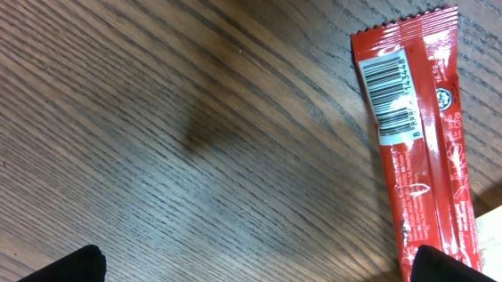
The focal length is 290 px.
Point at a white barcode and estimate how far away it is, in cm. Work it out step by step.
Pixel: (386, 75)
Edge pixels: (381, 56), (404, 142)
Apparent size = √((404 − 381)² + (142 − 56)²) = 89 px
Actual size ≈ 3.3 cm
Depth = focal length × actual size ÷ apparent size = 290 × 3.3 ÷ 89 = 10.8 cm
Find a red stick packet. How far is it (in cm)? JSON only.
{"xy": [406, 52], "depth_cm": 10.0}
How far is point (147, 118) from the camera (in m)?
0.122
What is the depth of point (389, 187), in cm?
11.6
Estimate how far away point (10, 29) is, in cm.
11.4
